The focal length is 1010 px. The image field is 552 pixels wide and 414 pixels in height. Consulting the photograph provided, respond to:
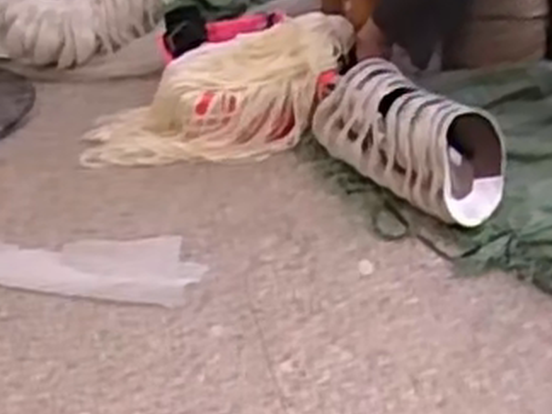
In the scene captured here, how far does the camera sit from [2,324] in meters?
1.42

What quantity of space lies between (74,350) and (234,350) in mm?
221

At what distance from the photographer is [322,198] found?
5.445ft

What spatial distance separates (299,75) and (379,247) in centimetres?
40.7

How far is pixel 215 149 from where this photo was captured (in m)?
1.77

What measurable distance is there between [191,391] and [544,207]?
0.62 meters

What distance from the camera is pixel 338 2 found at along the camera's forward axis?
2291mm

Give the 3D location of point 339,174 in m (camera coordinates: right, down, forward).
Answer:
(0.107, -0.055, 1.703)

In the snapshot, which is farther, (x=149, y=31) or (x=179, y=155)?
(x=149, y=31)

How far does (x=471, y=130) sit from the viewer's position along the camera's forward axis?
1.61 metres

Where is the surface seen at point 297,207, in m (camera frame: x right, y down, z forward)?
(0.035, 0.000, 1.647)

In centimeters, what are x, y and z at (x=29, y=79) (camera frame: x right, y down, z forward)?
(-51.4, -26.7, 208.1)

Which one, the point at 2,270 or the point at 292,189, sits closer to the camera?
the point at 2,270

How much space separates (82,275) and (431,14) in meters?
0.74

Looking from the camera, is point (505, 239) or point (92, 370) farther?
point (505, 239)

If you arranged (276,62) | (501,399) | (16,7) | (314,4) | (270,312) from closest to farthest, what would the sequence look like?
(501,399) → (270,312) → (276,62) → (16,7) → (314,4)

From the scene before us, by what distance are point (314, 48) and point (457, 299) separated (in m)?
0.60

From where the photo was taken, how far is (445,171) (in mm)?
1572

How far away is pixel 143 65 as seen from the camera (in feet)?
6.80

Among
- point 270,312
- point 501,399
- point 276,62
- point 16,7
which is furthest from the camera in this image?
point 16,7

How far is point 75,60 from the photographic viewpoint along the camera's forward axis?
6.793 ft

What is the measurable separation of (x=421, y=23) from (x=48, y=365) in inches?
36.40

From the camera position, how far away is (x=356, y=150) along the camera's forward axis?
5.549 ft
